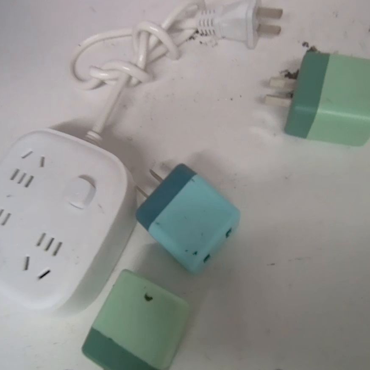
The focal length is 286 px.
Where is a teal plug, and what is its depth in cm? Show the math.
Pixel: (189, 217)
Edges: (155, 189), (221, 246)
Apparent span = √((221 - 155)² + (246 - 189)²) = 87 px
Real span ≈ 4.6 cm
Depth = focal length × real span / apparent span = 286 × 4.6 / 87 = 15.1 cm
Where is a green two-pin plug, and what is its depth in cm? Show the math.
Pixel: (138, 332)
Edges: (91, 326), (169, 366)
Apparent span = √((169 - 91)² + (366 - 326)²) = 88 px
Real span ≈ 4.2 cm
Depth = focal length × real span / apparent span = 286 × 4.2 / 88 = 13.7 cm
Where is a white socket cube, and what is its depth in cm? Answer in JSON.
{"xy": [44, 223], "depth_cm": 16.5}
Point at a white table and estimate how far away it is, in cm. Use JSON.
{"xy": [338, 280], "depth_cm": 15.1}
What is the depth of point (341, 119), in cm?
15.4
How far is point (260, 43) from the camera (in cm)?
21.0
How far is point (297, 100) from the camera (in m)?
0.160
